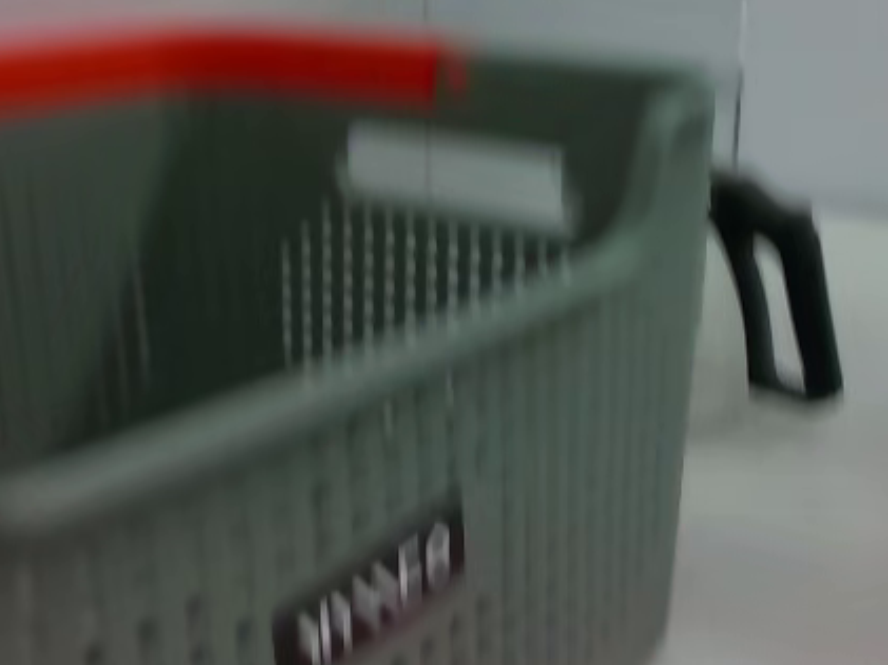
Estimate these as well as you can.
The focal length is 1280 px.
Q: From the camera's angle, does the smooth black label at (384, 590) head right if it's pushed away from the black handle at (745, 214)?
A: No
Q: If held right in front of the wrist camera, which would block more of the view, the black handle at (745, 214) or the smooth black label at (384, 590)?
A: The black handle
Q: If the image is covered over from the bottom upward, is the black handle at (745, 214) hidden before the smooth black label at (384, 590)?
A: No
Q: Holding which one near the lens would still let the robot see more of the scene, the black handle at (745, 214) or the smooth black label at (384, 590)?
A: The smooth black label
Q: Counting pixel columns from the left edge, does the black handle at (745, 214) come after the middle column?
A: Yes
